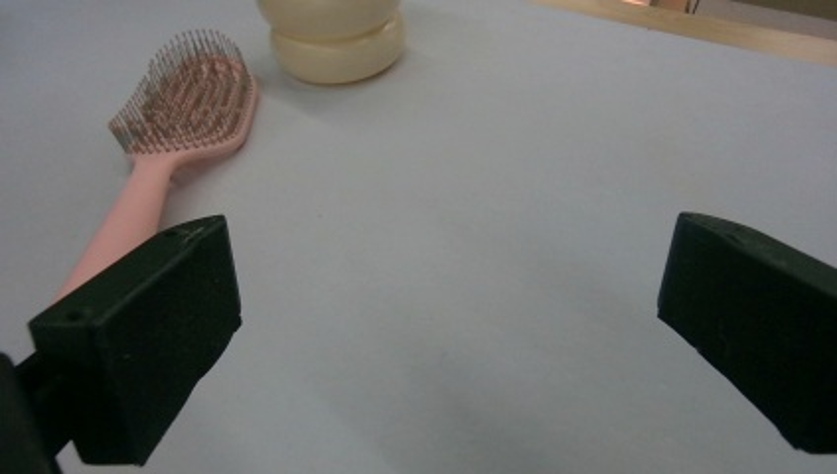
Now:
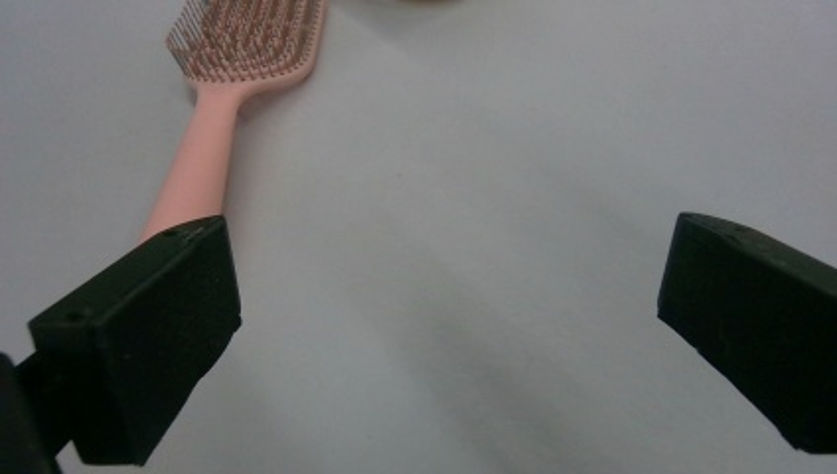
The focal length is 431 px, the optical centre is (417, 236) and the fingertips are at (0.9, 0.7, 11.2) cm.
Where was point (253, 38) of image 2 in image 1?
[191, 118]
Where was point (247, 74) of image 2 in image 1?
[182, 145]
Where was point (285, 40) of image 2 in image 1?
[219, 120]
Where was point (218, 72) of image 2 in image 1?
[156, 146]
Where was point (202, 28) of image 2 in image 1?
[143, 115]
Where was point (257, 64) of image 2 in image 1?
[192, 138]
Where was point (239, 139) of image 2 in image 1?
[171, 201]
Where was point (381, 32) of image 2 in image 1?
[306, 110]
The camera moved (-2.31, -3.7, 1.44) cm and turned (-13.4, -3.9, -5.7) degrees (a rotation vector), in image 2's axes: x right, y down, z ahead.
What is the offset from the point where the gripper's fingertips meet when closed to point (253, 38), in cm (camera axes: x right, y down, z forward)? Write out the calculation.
Same point in image 1: (191, 118)
Lens distortion: small
With the camera's turn undone = (191, 118) rotated by (13.4, 3.9, 5.7) degrees = (225, -17)
Disparity in y = -17 - 38 = -55 px
Pixels from centre = -17 - 236 = -253 px
Depth = (focal length * move down - pixels from centre * move ahead) / disparity = (431 * (-3.7) - (-253) * 1.44) / (-55) = (-1594.7 - (-364.32)) / (-55) = -1230.38 / (-55) = 22.4 cm
Right of the camera = (x - centre x) * depth / focal length = (253 - 417) * 22.4 / 431 = -8.5 cm
Down from the camera = (y - centre y) * depth / focal length = (38 - 236) * 22.4 / 431 = -10.3 cm
From the fingertips = (right, down, depth) - fingertips = (-8.5, -10.3, 22.4) - (0.9, 0.7, 11.2) = (-9.4, -11.0, 11.2) cm
Between the fingers? no
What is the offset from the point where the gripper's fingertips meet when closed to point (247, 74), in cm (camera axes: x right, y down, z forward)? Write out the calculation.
Same point in image 1: (182, 145)
Lens distortion: small
With the camera's turn undone = (182, 145) rotated by (13.4, 3.9, 5.7) degrees = (216, 14)
Disparity in y = 14 - 74 = -60 px
Pixels from centre = 14 - 236 = -222 px
Depth = (focal length * move down - pixels from centre * move ahead) / disparity = (431 * (-3.7) - (-222) * 1.44) / (-60) = (-1594.7 - (-319.68)) / (-60) = -1275.02 / (-60) = 21.3 cm
Right of the camera = (x - centre x) * depth / focal length = (247 - 417) * 21.3 / 431 = -8.4 cm
Down from the camera = (y - centre y) * depth / focal length = (74 - 236) * 21.3 / 431 = -8.0 cm
From the fingertips = (right, down, depth) - fingertips = (-8.4, -8.0, 21.3) - (0.9, 0.7, 11.2) = (-9.3, -8.7, 10.1) cm
Between the fingers? no
